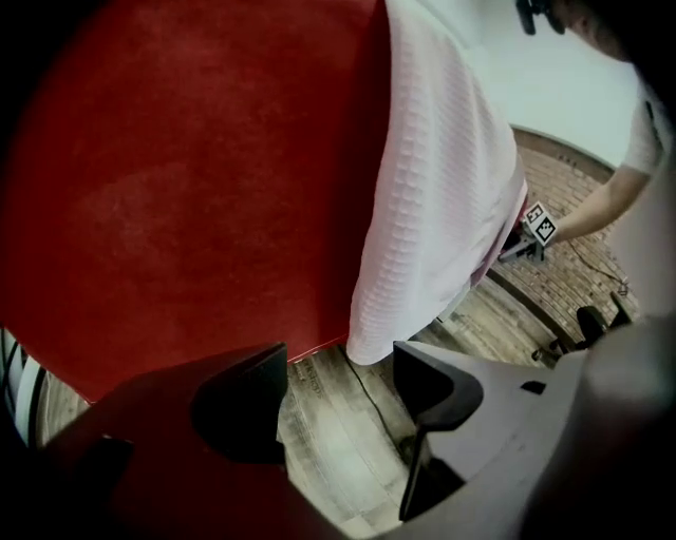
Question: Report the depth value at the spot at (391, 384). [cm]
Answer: about 55.2 centimeters

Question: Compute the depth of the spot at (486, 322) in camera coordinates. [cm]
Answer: about 83.4 centimeters

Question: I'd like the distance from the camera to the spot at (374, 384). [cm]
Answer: about 54.9 centimeters

